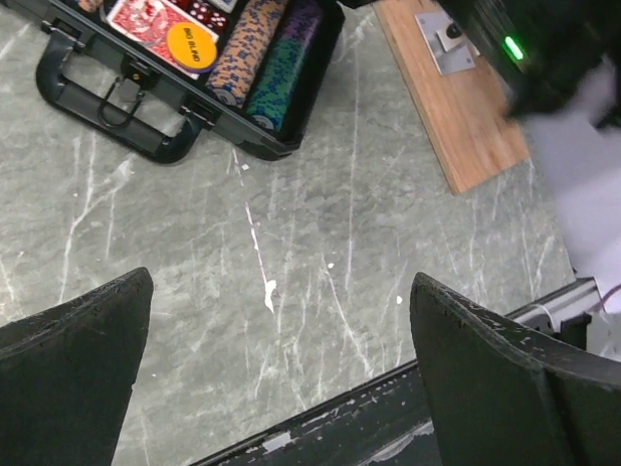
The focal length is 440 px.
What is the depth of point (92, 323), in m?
0.105
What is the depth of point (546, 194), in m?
0.763
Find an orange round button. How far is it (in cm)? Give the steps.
Position in the image: (191, 43)
Edge pixels: (167, 35), (215, 59)
Span in pixels = √((215 − 167)² + (59 − 35)²) = 54 px
True span ≈ 4.8 cm
Depth = focal length × true span / span in pixels = 440 × 4.8 / 54 = 39.1 cm
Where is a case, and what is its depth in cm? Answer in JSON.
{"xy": [81, 33], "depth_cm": 34.7}
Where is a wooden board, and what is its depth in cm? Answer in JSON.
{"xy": [478, 141], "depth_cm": 66.5}
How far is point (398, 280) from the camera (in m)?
0.533
